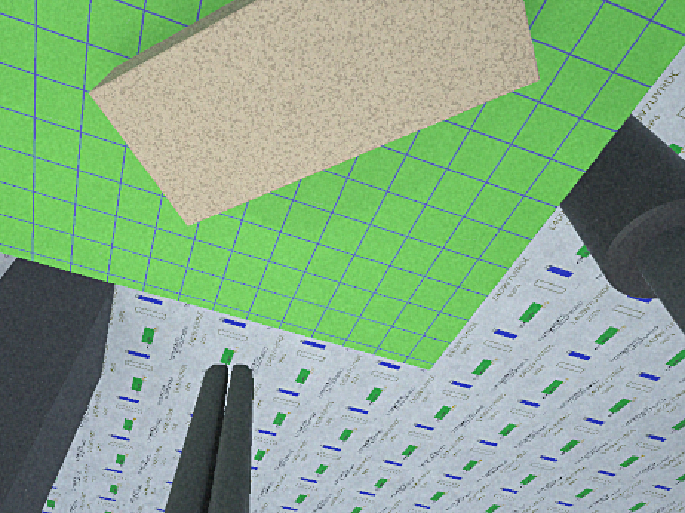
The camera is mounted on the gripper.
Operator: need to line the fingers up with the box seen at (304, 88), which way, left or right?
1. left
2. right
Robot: 2.
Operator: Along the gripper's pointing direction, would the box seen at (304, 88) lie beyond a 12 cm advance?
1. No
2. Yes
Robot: 2.
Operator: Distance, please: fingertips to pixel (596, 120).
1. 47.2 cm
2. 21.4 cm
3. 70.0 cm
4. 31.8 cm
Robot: 4.
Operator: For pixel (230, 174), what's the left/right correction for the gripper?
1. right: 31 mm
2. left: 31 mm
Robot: 2.
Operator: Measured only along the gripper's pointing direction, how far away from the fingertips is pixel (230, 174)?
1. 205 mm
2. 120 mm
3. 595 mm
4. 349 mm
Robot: 1.
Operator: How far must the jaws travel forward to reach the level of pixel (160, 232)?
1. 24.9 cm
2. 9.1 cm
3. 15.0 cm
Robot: 1.
